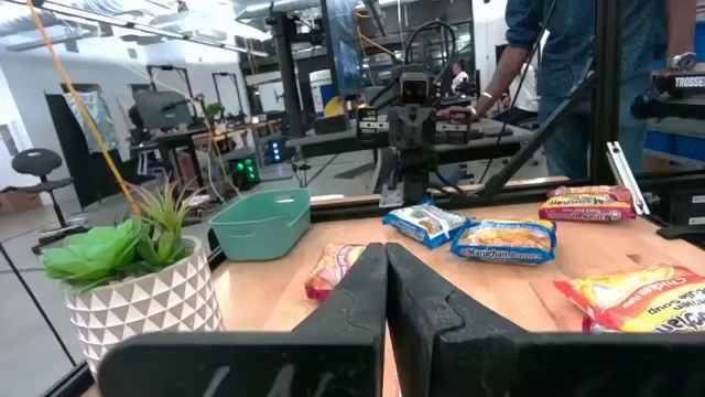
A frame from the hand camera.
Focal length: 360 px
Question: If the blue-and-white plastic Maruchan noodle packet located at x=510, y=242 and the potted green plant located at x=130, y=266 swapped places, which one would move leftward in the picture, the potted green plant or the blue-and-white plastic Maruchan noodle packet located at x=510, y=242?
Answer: The blue-and-white plastic Maruchan noodle packet

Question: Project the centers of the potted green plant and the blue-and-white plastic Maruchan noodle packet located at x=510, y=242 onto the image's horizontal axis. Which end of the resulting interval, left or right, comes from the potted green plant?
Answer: Left

